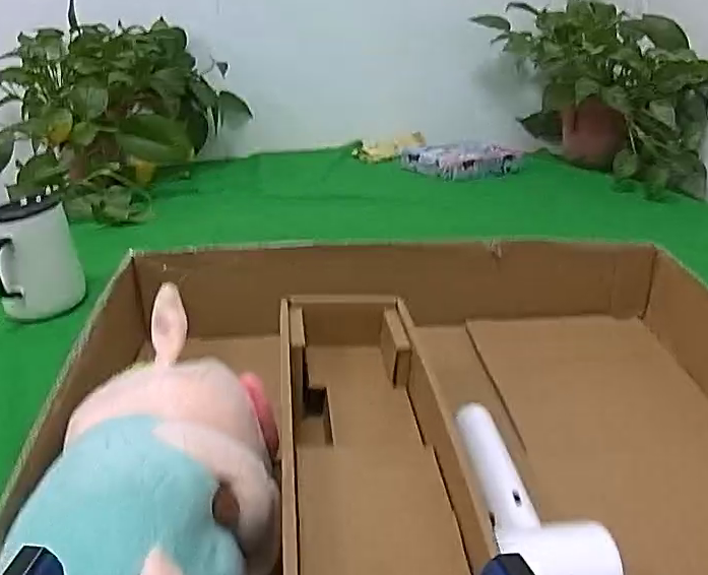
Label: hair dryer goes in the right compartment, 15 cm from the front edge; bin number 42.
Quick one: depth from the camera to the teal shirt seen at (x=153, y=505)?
20.2 cm.
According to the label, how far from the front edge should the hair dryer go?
The label says it should go 15 cm from the front edge.
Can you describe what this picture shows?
A cardboard box with dividers sits on a green-covered surface, holding a pink and teal plush toy and a white hair dryer, with a white mug, leafy potted plants and a couple of small items around it.
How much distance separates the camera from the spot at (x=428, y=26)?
Roughly 121.4 cm.
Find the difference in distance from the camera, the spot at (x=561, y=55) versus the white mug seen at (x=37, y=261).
It's 49.4 cm farther away.
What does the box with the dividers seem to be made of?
Brown cardboard
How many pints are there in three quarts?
Six pints
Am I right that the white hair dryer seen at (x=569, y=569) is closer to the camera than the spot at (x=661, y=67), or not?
yes
